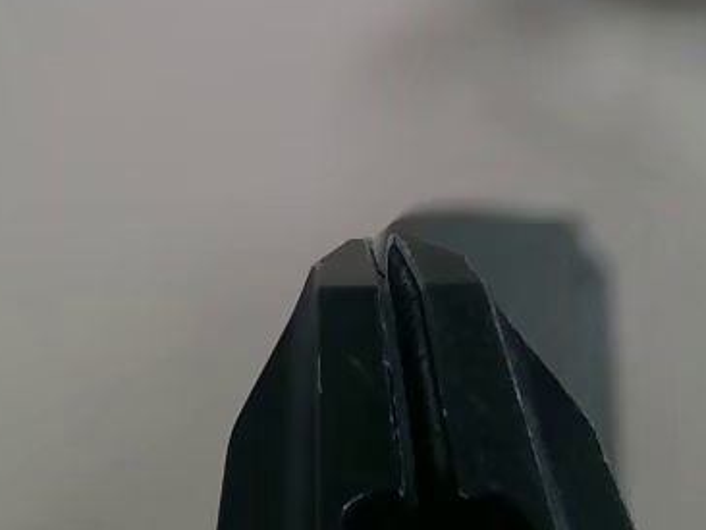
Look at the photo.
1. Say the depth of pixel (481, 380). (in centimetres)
6.7 centimetres
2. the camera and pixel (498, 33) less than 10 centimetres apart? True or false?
false
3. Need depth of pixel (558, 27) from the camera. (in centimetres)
32.1 centimetres
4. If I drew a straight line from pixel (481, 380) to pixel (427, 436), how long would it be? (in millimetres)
7 millimetres
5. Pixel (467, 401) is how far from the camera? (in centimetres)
6.5 centimetres
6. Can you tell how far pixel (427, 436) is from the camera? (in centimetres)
6.4 centimetres
